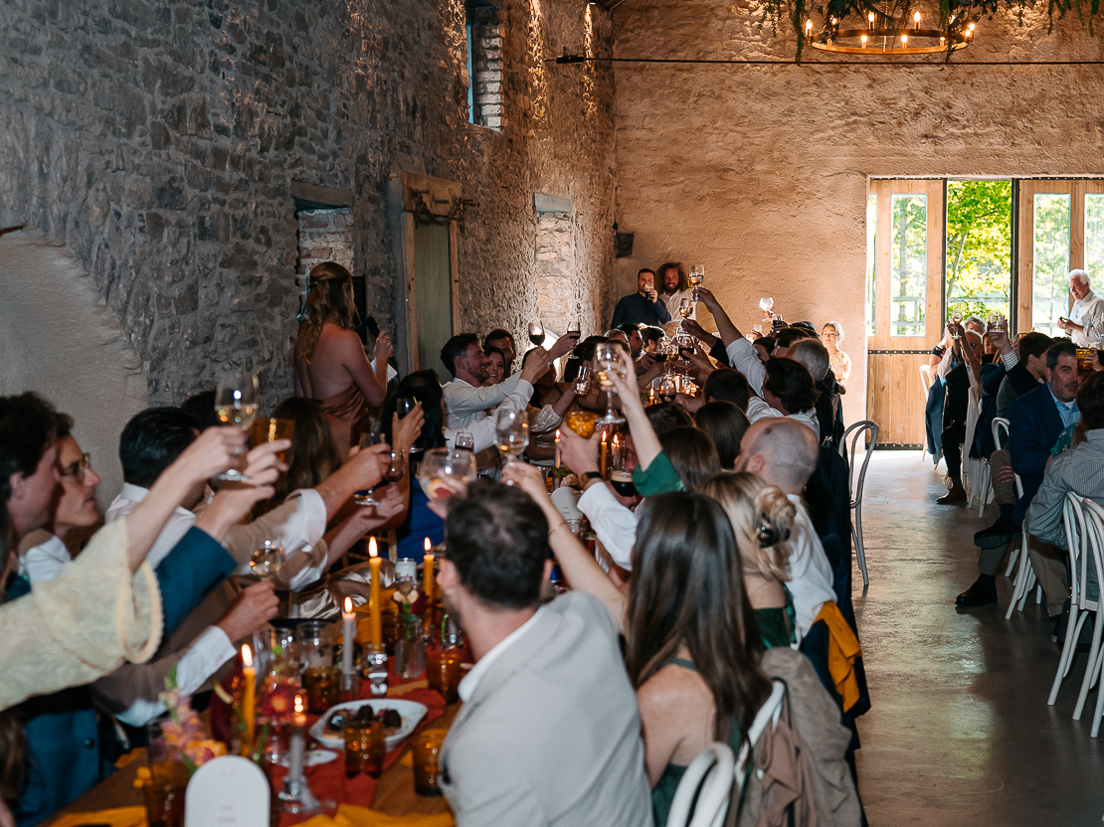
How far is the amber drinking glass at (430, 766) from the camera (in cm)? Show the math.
Edge pixels: (430, 727), (424, 795)
True size ~ 12.7 cm
Apparent size = sqrt((430 - 424)**2 + (795 - 727)**2) = 68 px
Focal length ~ 1430 px
Distance = focal length * true size / apparent size = 1430 * 12.7 / 68 = 267.1 cm
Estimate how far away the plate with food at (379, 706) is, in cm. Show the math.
Edge pixels: (313, 723), (419, 723)
True size ~ 22.4 cm
Apparent size = 419 - 313 = 106 px
Distance = focal length * true size / apparent size = 1430 * 22.4 / 106 = 302.2 cm
